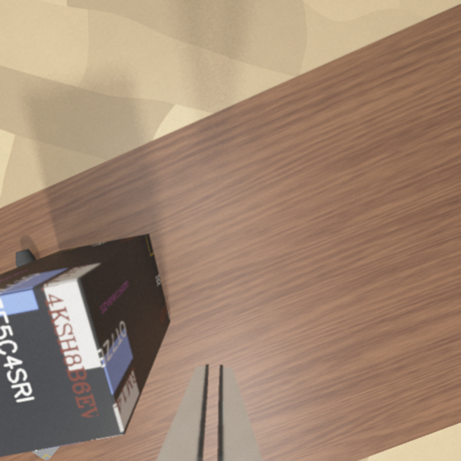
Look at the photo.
* **finger-to-box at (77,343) gap:** 4.9 centimetres
* **finger-to-point (352,49) gap:** 19.2 centimetres
* **finger-to-point (393,16) gap:** 21.6 centimetres
* **finger-to-point (433,197) gap:** 17.6 centimetres
